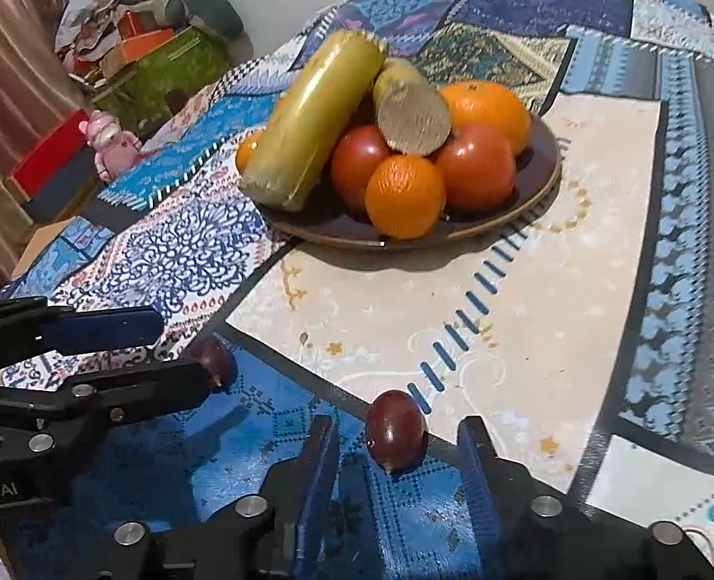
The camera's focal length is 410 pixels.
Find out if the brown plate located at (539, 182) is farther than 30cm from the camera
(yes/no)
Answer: no
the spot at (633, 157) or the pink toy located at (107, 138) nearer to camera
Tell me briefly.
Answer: Looks like the spot at (633, 157).
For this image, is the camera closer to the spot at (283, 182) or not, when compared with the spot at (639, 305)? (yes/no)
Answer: no
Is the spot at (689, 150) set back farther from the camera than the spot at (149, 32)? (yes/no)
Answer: no
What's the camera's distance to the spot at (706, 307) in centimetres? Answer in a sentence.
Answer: The spot at (706, 307) sits about 12.8cm away.
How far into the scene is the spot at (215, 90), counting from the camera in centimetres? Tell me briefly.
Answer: Approximately 94.8cm.
